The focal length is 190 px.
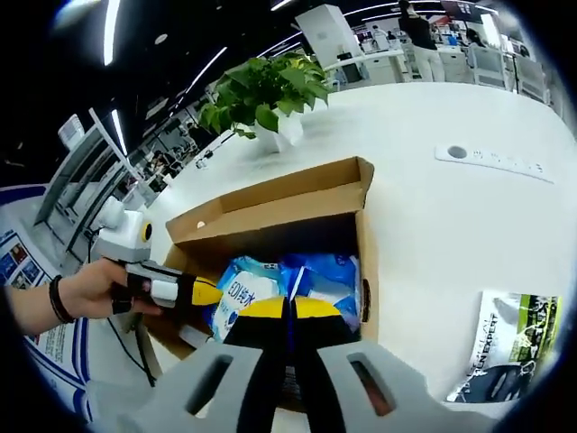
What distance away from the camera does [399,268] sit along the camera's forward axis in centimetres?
18.1

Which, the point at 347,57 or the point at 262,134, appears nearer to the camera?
the point at 262,134

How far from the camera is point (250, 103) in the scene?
396 mm

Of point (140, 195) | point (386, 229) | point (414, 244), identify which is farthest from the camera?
point (140, 195)

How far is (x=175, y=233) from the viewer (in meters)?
0.28

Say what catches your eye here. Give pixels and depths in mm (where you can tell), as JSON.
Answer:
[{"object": "printed flat packet", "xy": [514, 347]}, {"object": "potted green plant", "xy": [266, 95], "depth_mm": 397}, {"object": "white table", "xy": [433, 207], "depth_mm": 202}, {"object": "open brown cardboard shoe box", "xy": [270, 212]}, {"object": "socket plate", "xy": [491, 160]}]

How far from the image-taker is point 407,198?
235 millimetres

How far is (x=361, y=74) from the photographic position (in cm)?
336.9

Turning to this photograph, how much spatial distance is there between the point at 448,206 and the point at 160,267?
15.81 inches

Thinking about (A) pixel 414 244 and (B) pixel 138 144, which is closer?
(A) pixel 414 244

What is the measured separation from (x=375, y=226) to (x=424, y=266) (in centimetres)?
8.7

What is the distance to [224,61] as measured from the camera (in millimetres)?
4217

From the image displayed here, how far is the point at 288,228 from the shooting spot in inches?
7.43

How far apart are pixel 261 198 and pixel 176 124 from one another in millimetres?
6218

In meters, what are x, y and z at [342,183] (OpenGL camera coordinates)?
(0.084, 0.047, -0.294)

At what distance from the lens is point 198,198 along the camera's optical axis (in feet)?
2.09

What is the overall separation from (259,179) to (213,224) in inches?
7.83

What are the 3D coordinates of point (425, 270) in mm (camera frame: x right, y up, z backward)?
(149, -63, -162)
